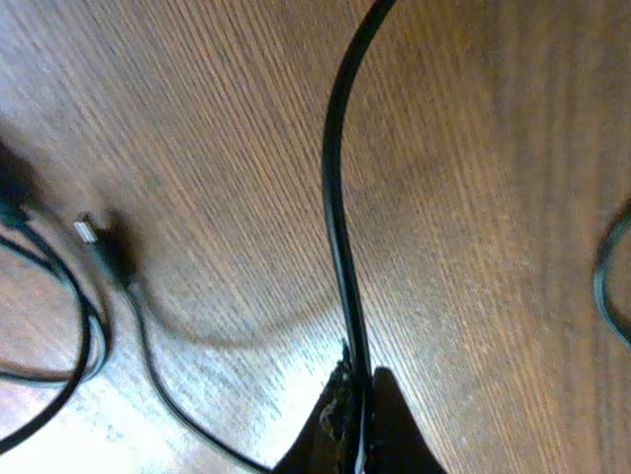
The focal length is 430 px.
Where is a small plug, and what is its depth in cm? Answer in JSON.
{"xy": [100, 238], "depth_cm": 14.2}
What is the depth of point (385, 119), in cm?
12.2
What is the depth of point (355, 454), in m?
0.062
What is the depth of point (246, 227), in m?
0.140
